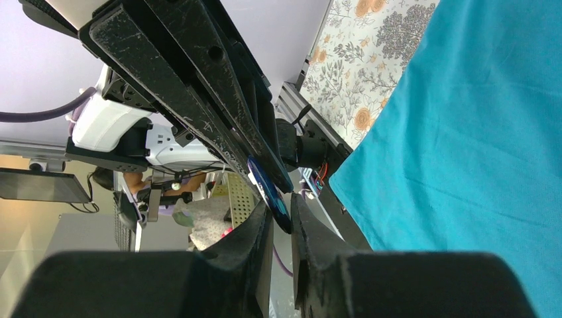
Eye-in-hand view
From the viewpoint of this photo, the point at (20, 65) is 60.3 centimetres away.
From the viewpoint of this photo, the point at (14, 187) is 67.3 centimetres away.
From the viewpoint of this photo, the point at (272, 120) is 19.0 centimetres away.
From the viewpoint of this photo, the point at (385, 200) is 43.3 centimetres away.
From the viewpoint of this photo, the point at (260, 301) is 6.9 centimetres away.
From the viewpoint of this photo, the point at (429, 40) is 37.8 centimetres away.
